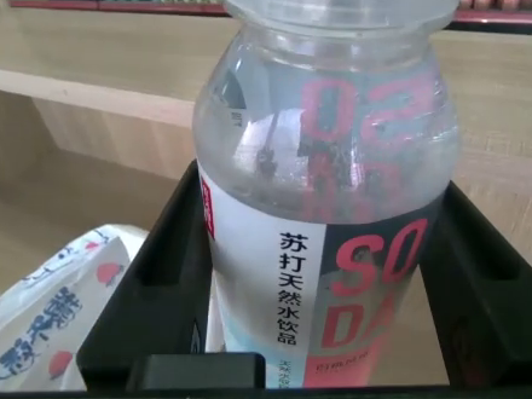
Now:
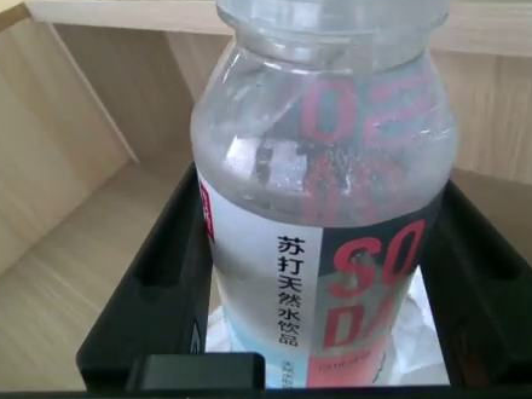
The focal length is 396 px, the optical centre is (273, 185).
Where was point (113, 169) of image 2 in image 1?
out of view
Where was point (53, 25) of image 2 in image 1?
out of view
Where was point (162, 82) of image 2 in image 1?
[19, 125]
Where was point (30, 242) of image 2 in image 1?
out of view
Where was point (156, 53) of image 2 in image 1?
[14, 101]
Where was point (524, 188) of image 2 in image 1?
hidden
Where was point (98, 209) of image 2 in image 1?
out of view
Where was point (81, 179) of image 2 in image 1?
out of view
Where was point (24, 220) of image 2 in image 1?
out of view
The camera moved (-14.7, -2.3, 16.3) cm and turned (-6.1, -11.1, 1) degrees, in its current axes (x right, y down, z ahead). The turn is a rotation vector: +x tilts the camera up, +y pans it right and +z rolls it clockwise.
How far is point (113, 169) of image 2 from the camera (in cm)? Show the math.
Match in image 1: out of view, so can't triangulate
Estimated depth ≈ 59.8 cm
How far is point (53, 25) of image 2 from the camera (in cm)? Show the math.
Match in image 1: out of view, so can't triangulate
Estimated depth ≈ 47.0 cm
